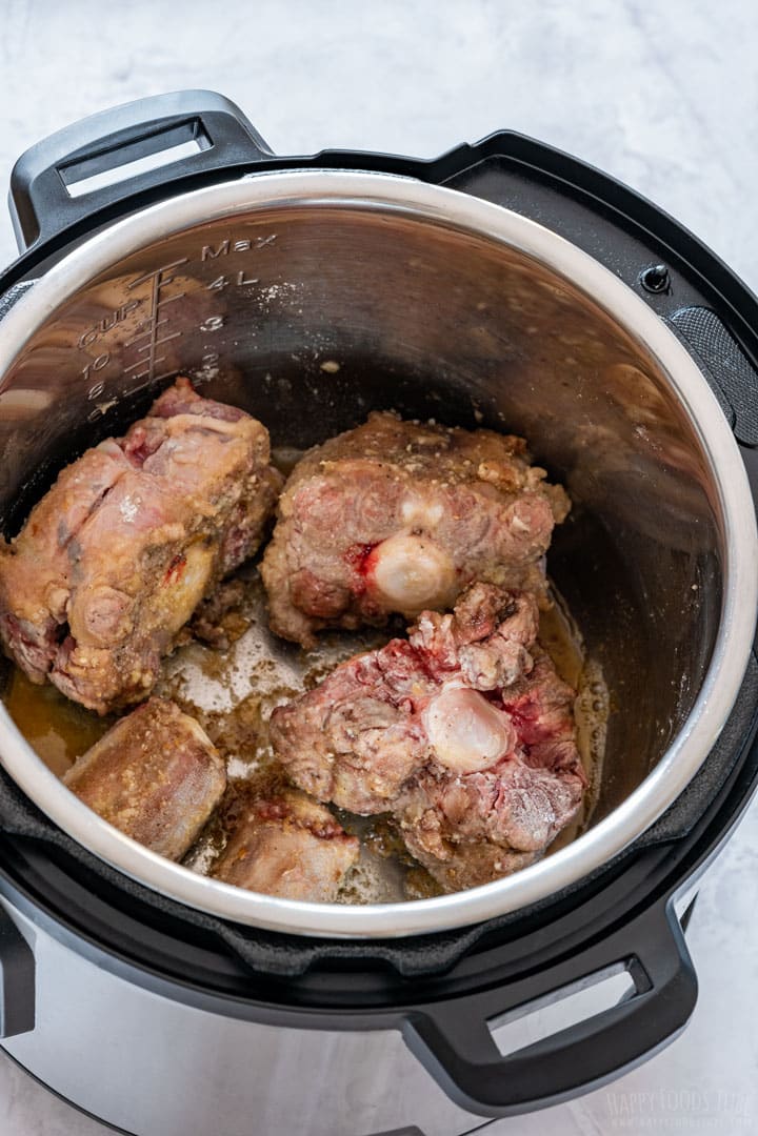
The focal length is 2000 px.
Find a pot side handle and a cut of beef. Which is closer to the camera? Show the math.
Pot side handle: pixel (573, 1046), depth: about 60.3 cm
Cut of beef: pixel (447, 738), depth: about 69.9 cm
Depths: 60.3 < 69.9
Closer to the camera: pot side handle
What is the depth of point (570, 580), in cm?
80.1
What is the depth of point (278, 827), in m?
0.707
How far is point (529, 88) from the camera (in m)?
0.920
